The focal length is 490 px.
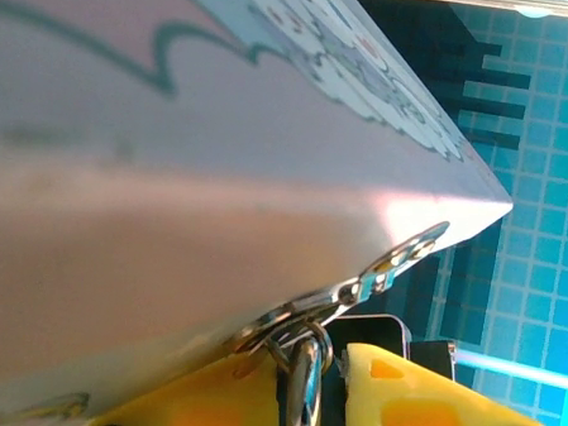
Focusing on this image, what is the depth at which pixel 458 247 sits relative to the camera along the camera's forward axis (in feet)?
2.133

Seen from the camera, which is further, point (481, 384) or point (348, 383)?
point (481, 384)

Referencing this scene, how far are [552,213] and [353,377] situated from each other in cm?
65.2

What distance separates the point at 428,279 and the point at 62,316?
650mm

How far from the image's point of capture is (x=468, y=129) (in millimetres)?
664

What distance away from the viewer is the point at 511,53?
66.2cm

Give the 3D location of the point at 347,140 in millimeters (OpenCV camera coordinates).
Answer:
(9, -10, 66)

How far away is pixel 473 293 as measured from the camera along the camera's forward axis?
640 millimetres

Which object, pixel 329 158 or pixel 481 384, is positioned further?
pixel 481 384

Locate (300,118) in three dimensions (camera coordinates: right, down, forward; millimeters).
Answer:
(2, -11, 59)

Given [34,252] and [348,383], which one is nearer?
[34,252]

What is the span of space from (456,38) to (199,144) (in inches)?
28.59

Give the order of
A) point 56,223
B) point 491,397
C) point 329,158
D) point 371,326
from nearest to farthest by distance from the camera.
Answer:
1. point 56,223
2. point 329,158
3. point 371,326
4. point 491,397

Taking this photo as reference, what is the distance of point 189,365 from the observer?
75 millimetres

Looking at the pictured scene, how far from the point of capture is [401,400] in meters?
0.070

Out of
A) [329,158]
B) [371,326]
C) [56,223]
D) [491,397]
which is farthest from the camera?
[491,397]

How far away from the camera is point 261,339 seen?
0.081m

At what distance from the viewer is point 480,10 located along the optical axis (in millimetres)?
677

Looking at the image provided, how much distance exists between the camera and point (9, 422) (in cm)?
5.7

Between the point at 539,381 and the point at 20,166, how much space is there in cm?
70.7

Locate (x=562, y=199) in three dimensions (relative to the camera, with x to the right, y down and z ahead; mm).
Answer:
(367, -18, 630)

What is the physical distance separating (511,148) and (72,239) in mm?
699

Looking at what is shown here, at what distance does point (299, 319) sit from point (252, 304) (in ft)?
0.057
